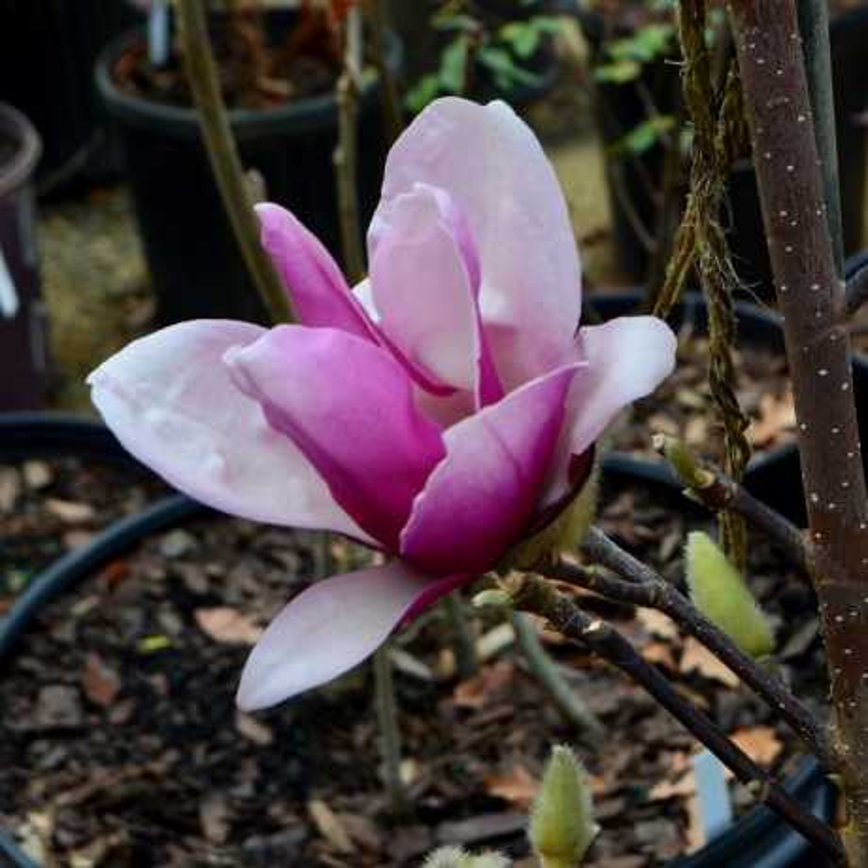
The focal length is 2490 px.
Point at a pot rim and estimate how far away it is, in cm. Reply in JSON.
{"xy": [238, 119], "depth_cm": 196.3}
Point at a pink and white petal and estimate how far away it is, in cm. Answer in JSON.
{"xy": [502, 227], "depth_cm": 74.5}
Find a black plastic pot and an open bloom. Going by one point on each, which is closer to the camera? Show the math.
Black plastic pot: at (195, 195), depth ≈ 204.6 cm
Open bloom: at (397, 387), depth ≈ 71.9 cm
Depths: 71.9 < 204.6
Closer to the camera: open bloom
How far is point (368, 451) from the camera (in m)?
0.719
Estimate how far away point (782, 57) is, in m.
0.708
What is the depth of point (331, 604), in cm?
73.4
